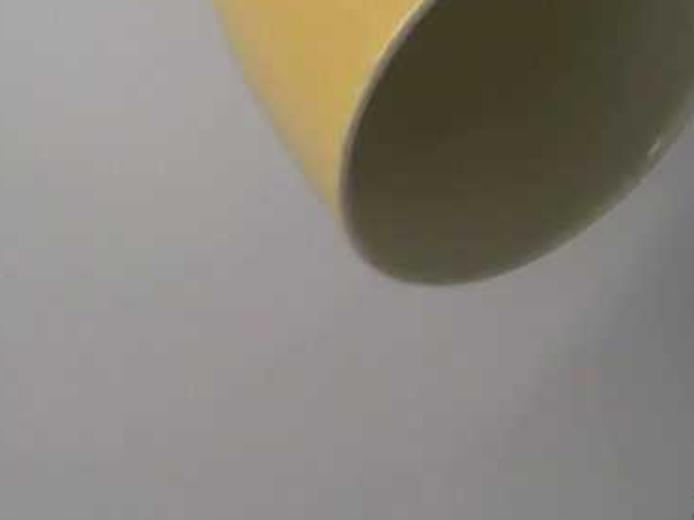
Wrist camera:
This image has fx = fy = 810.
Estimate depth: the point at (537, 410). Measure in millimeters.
506 mm.
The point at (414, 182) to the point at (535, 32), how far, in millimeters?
41 mm.
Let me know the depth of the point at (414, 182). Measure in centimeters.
18 cm.
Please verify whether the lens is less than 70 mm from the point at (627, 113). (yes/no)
No.
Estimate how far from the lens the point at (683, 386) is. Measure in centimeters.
49 cm.
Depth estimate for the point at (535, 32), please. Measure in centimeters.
17 cm.
